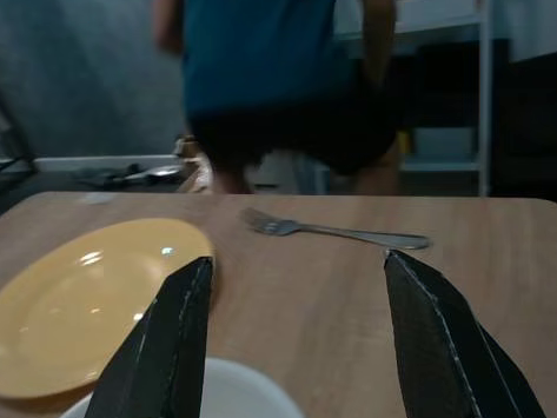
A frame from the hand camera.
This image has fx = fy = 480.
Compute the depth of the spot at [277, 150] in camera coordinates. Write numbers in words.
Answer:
one hundred four centimetres
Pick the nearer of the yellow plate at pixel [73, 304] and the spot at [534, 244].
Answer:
the spot at [534, 244]
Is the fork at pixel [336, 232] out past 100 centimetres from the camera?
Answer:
no
